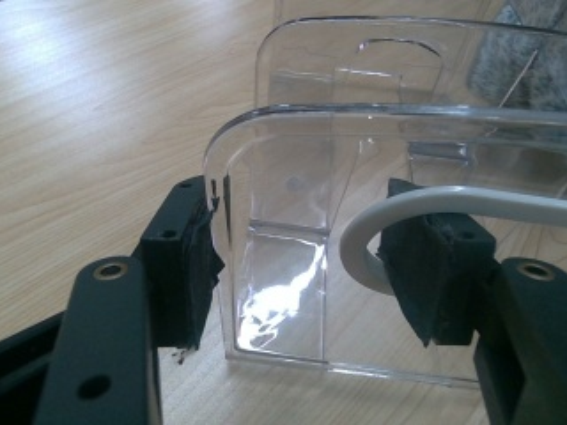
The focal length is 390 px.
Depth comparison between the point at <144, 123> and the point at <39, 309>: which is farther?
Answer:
the point at <144, 123>
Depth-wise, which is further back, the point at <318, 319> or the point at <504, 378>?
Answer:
the point at <318, 319>
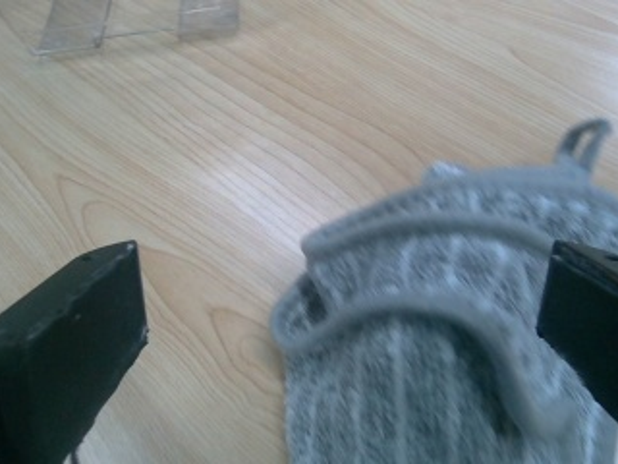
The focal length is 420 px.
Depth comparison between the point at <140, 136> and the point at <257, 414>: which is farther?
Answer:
the point at <140, 136>
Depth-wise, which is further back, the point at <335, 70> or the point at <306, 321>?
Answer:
the point at <335, 70>
